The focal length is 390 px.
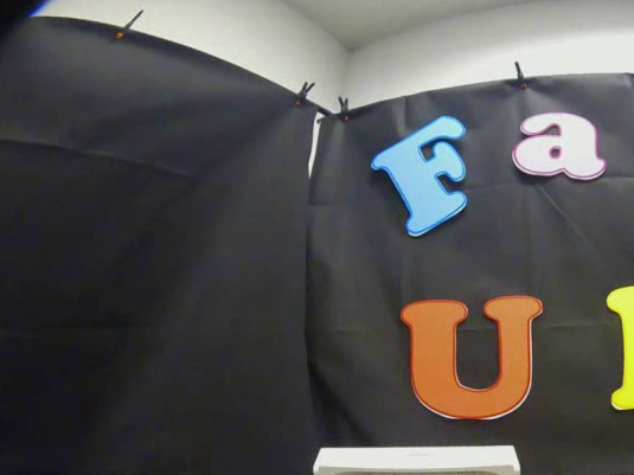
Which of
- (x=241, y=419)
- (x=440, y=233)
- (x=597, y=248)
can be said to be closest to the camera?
(x=597, y=248)

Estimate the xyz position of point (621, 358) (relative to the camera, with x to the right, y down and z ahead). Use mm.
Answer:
(548, 242, 491)

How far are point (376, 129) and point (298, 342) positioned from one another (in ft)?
2.284

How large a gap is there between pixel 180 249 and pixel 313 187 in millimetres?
448

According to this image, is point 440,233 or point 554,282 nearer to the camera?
point 554,282

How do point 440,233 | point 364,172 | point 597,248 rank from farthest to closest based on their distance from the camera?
point 364,172 → point 440,233 → point 597,248

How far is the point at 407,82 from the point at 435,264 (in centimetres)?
93.6

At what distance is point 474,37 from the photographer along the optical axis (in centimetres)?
127.8

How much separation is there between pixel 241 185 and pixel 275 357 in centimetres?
45.6

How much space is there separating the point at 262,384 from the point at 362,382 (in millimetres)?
228

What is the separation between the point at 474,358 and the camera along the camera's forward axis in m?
0.667

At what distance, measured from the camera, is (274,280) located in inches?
35.06

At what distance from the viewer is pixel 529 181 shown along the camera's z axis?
747 millimetres

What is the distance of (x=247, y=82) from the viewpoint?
3.191ft

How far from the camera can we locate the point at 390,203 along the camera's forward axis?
3.091ft

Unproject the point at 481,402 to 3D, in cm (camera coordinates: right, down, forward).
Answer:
(30.7, 36.7, 62.0)

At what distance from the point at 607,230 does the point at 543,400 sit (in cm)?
42.8

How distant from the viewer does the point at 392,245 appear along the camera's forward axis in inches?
35.15

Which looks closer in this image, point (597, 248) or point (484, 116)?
point (597, 248)

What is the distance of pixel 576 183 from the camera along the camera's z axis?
2.230 feet

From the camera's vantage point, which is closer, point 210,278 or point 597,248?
point 597,248

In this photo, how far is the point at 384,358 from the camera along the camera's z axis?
782mm

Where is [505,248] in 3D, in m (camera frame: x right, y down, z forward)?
(0.393, 0.018, 0.727)
